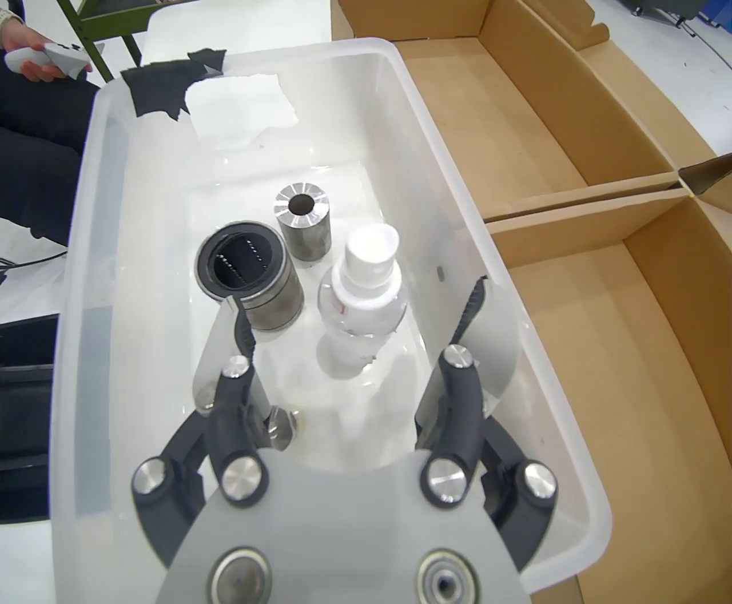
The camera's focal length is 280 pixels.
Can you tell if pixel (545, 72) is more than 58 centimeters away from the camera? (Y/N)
N.
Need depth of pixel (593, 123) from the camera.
Approx. 24.2 centimeters.
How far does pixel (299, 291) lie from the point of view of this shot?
Approx. 19.3 centimeters.
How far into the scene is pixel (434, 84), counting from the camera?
Approx. 30.5 centimeters.
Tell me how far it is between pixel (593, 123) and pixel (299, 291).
Approx. 31.7 centimeters.
